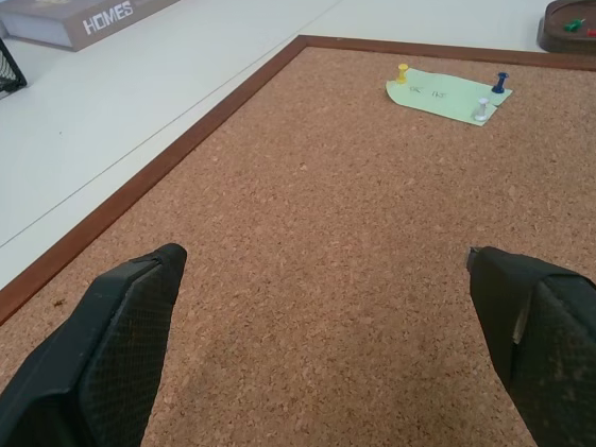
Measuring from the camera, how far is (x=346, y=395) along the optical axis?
14.5cm

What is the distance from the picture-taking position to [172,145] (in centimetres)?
27.5

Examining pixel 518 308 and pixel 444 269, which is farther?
pixel 444 269

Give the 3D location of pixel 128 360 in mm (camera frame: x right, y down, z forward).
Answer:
(-28, 23, 69)

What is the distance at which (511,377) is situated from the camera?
0.082 m

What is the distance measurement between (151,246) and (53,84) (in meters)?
0.306

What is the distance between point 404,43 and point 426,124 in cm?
12.4

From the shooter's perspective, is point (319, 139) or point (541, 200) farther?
point (319, 139)

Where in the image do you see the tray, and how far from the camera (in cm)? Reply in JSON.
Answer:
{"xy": [586, 24], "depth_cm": 33.5}

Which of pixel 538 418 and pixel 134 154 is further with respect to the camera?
pixel 134 154

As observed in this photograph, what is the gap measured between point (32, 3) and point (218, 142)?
16.97 inches

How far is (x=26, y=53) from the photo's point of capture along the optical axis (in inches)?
19.31

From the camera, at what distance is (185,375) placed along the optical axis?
158 millimetres

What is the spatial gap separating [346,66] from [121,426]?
318 mm

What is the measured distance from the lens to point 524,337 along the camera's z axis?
0.077 m

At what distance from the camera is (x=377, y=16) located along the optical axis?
17.21 inches

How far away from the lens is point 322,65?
1.120 ft

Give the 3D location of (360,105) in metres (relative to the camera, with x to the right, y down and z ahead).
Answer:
(0.043, -0.081, 0.287)
